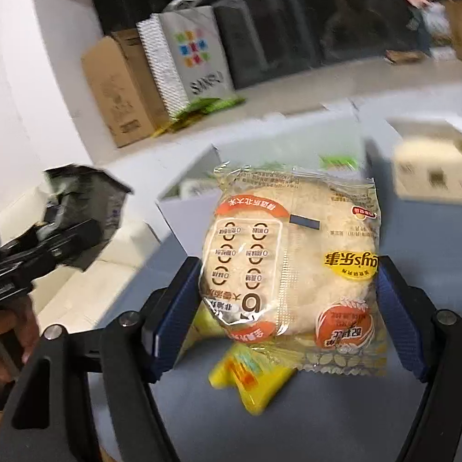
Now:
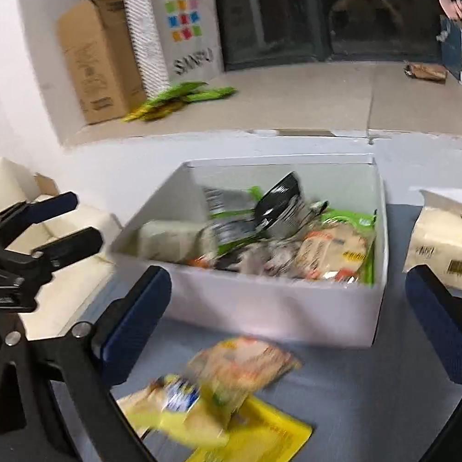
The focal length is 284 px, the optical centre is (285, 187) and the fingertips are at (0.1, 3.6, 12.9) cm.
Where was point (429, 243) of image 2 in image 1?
[407, 161]
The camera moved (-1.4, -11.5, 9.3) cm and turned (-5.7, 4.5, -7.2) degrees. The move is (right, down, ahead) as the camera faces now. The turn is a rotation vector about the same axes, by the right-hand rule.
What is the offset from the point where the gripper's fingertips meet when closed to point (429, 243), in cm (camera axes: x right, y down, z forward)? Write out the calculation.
Match in image 1: (407, 161)
Lens distortion: too large to triangulate
Estimated depth ≈ 28.1 cm
Right of the camera ≈ 16.0 cm
Down from the camera ≈ 6.3 cm
Offset = (right, down, depth) − fingertips = (16.0, 6.3, 28.1) − (0.1, 3.6, 12.9) = (15.9, 2.7, 15.2) cm
Between the fingers? no
